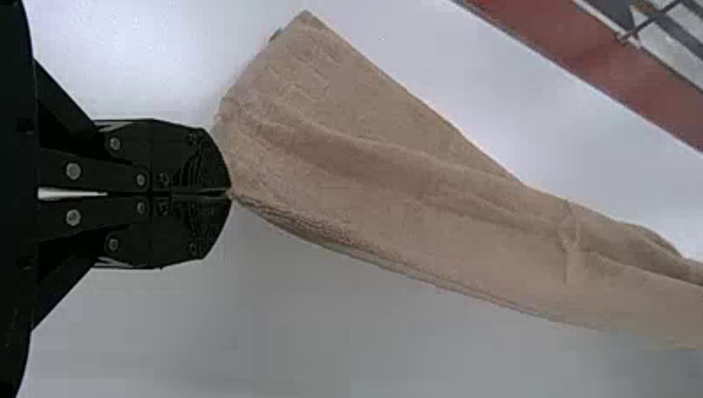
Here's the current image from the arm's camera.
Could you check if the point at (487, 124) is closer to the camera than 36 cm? No
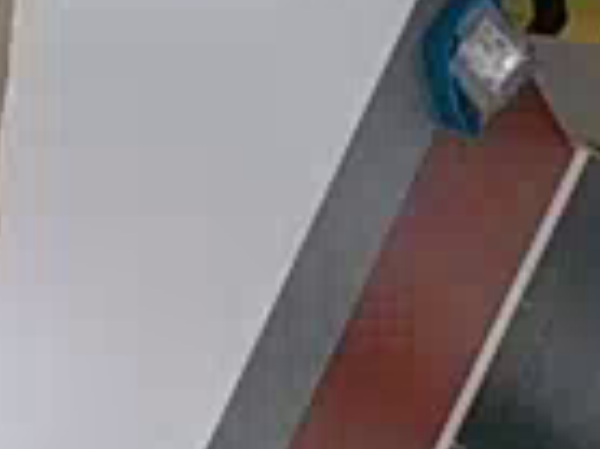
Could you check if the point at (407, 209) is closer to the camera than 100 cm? No
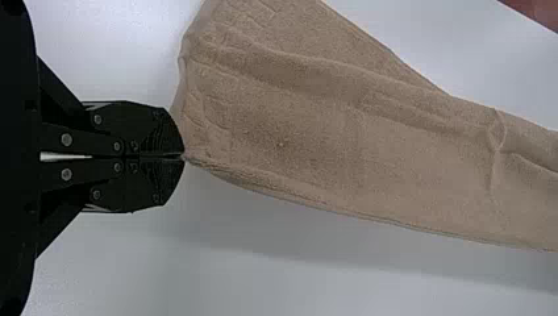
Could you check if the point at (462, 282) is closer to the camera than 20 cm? No
